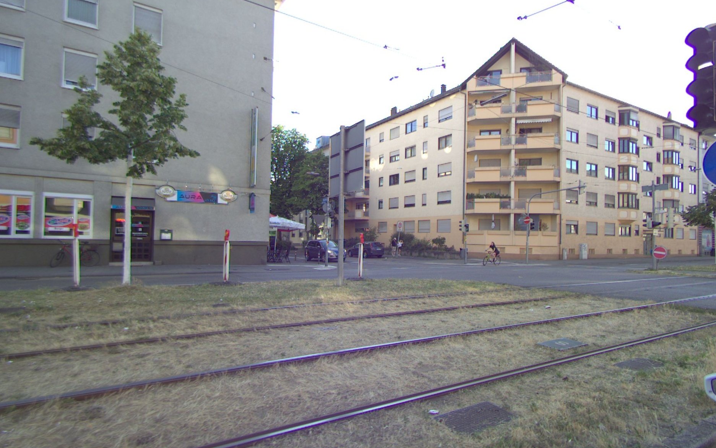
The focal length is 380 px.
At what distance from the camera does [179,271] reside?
13.9m

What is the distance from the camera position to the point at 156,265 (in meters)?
15.4

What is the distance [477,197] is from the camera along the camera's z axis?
34.1 meters

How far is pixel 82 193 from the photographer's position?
16.5 meters

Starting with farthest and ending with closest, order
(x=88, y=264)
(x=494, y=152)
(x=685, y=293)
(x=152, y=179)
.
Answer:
(x=494, y=152)
(x=152, y=179)
(x=88, y=264)
(x=685, y=293)

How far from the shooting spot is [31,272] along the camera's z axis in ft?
40.3

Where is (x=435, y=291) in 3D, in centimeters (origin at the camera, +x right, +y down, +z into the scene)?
(188, 158, 916)

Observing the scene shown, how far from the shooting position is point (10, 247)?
15132mm

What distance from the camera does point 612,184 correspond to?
39.3m

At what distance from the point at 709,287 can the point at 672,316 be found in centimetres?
619

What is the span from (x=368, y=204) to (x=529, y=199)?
21.9 meters

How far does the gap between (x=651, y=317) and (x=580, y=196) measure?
1330 inches

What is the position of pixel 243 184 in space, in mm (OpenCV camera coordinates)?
(-6062, -1999, 19983)

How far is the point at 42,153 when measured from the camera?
1564 cm

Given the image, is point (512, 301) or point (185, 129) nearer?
point (512, 301)

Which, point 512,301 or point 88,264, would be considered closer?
point 512,301

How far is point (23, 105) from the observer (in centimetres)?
1533

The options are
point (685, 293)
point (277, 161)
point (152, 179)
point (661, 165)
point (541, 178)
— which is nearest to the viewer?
point (685, 293)

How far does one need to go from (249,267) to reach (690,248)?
5757cm

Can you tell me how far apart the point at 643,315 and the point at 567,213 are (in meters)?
31.6

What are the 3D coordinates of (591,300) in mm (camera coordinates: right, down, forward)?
(5366, 1703, 8659)

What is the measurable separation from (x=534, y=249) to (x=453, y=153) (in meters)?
11.6

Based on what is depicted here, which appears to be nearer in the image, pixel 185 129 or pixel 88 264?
pixel 88 264
